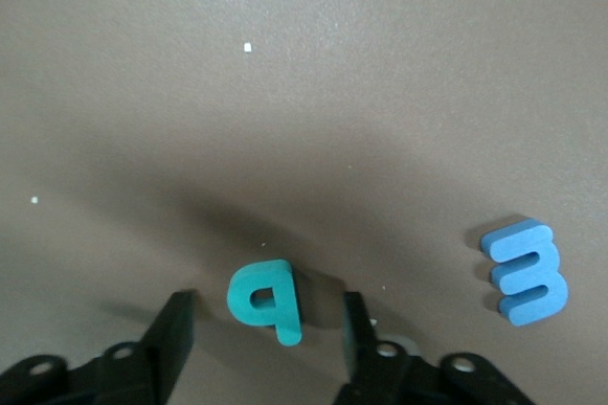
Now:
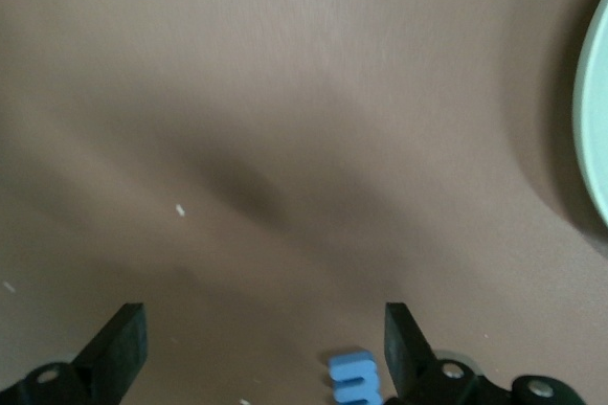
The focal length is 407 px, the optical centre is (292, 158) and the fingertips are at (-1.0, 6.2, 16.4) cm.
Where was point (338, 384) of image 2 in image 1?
[503, 267]
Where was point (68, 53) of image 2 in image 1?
out of view
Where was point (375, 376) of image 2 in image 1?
[552, 247]
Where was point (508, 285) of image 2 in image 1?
out of view
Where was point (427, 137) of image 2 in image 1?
out of view
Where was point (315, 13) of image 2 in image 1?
out of view
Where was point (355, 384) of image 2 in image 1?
[526, 264]
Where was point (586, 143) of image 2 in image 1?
out of view
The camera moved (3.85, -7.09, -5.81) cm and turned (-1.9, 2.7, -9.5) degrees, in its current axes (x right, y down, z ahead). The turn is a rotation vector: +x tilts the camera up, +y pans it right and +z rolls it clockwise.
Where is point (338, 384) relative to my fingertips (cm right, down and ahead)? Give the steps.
In image 1: (503, 267)
Lens distortion: small
Without the rotation = (503, 267) rotated by (1.9, -2.7, 9.5) degrees = (459, 281)
Parallax in x = 459 - 338 = 121 px
Pixels from centre = 459 - 292 = 167 px
Depth = (focal length × move right - pixels from centre × move ahead) / parallax = (407 × 3.85 - 167 × (-5.81)) / 121 = (1566.95 - (-970.27)) / 121 = 2537.22 / 121 = 21.0 cm
Right of the camera = (x - centre x) × depth / focal length = (338 - 292) × 21.0 / 407 = 2.4 cm
Down from the camera = (y - centre y) × depth / focal length = (384 - 158) × 21.0 / 407 = 11.7 cm
From the fingertips = (right, down, depth) - fingertips = (2.4, 11.7, 21.0) - (-1.0, 6.2, 16.4) = (3.4, 5.5, 4.6) cm
Would the fingertips close on that exact spot? no
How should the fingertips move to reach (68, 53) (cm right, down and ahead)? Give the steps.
In image 1: out of view, so can't triangulate
Depth ≈ 18.0 cm
Right of the camera = (x - centre x) × depth / focal length = (68 - 292) × 18.0 / 407 = -9.9 cm
Down from the camera = (y - centre y) × depth / focal length = (53 - 158) × 18.0 / 407 = -4.6 cm
From the fingertips = (right, down, depth) - fingertips = (-9.9, -4.6, 18.0) - (-1.0, 6.2, 16.4) = (-8.9, -10.8, 1.6) cm
Would the fingertips close on that exact spot? no
